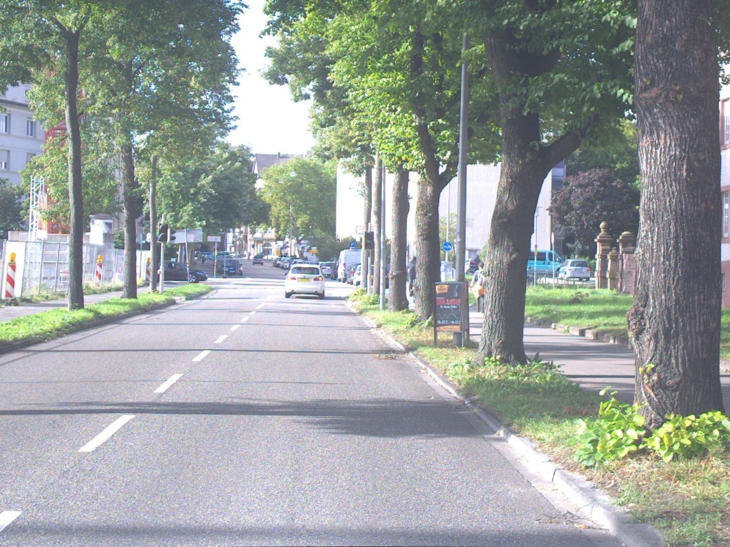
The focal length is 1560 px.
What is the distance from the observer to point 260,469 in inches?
461

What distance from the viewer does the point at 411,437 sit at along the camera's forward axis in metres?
14.3

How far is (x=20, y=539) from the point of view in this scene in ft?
28.1

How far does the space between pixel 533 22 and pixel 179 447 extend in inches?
359

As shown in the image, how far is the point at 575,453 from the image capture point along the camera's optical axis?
11.6 meters

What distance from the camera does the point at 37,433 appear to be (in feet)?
46.4

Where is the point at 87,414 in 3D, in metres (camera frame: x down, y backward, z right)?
(1.43, -15.88, -2.82)

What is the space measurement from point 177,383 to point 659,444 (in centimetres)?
1050

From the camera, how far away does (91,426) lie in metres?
14.7

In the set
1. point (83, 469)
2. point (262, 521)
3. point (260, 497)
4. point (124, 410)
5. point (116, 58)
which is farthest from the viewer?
point (116, 58)

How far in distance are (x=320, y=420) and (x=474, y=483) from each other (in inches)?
185

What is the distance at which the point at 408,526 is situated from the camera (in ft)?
30.7

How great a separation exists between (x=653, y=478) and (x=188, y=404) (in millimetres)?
8172

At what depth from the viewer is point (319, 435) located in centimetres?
1431

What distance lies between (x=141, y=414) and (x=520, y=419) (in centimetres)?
390

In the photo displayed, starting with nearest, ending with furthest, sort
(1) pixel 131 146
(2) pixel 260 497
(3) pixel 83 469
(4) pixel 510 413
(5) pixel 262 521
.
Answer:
(5) pixel 262 521 < (2) pixel 260 497 < (3) pixel 83 469 < (4) pixel 510 413 < (1) pixel 131 146

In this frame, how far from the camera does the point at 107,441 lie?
13436 millimetres

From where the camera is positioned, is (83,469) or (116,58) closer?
(83,469)

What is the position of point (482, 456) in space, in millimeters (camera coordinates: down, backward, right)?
(1509, -12963, 976)

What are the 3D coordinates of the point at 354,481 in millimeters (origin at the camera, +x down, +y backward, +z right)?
(1491, -11277, -77)

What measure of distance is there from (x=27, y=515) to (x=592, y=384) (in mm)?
11995

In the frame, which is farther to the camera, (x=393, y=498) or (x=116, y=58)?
(x=116, y=58)

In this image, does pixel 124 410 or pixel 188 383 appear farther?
pixel 188 383
